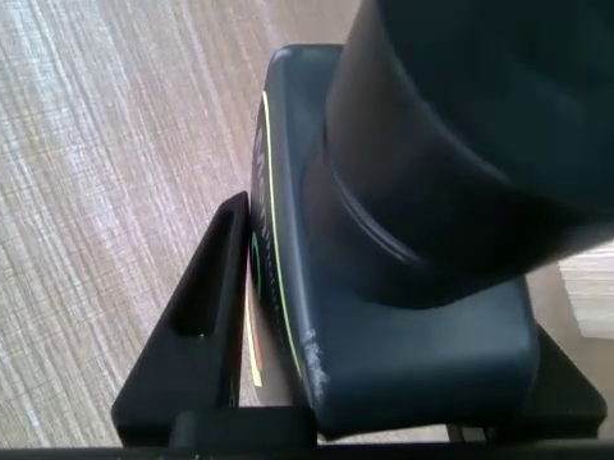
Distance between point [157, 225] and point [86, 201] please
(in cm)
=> 3.5
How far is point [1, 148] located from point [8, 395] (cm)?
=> 11.0
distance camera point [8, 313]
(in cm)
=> 17.9
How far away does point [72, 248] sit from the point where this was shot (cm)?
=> 19.3
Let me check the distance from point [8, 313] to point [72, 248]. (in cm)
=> 3.8
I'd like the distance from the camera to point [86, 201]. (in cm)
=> 19.4
